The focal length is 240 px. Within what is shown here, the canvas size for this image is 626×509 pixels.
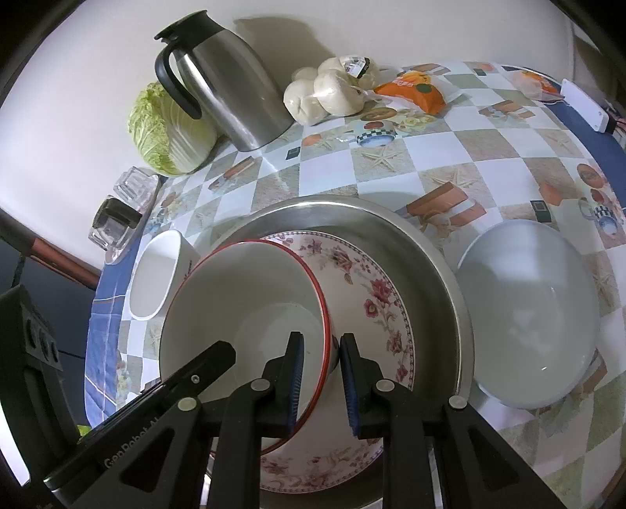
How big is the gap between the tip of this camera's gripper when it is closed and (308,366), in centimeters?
2.6

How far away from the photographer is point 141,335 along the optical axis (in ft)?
0.984

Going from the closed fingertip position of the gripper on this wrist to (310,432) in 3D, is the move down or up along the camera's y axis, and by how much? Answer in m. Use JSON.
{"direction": "down", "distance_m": 0.065}

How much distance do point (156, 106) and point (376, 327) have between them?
0.462 meters

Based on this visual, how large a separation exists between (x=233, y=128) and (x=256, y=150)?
0.188 ft

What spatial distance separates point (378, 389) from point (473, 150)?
0.267 metres

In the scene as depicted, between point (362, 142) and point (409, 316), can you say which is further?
point (362, 142)

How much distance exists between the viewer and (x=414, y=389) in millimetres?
103

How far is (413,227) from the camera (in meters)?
0.137

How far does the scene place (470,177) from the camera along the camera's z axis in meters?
0.192

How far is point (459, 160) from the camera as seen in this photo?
0.204 meters

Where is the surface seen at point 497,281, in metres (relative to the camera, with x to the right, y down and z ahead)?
(0.129, 0.004, 0.136)

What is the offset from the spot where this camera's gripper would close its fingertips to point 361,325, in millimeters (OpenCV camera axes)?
(27, -5, 21)

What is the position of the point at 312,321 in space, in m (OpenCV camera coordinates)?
(-0.003, 0.029, 0.151)

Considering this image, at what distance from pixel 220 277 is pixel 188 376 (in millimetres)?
67

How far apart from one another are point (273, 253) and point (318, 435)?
0.382 feet

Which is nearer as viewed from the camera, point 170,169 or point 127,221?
point 170,169

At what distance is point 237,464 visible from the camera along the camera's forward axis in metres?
0.044

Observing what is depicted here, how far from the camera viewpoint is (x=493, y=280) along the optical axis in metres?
0.135

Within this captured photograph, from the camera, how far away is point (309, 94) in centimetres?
27.0

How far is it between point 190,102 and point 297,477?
0.405m

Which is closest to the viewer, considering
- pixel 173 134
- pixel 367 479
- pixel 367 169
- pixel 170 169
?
pixel 367 479

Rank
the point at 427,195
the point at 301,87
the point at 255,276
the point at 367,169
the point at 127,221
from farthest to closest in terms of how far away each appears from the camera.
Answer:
1. the point at 127,221
2. the point at 301,87
3. the point at 367,169
4. the point at 427,195
5. the point at 255,276

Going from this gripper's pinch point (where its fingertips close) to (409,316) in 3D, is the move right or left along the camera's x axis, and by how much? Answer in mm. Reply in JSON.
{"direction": "right", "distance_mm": 47}

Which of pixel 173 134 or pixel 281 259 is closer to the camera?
pixel 281 259

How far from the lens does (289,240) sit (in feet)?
0.584

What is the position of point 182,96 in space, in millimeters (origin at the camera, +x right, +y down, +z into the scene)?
(-177, -236, 212)
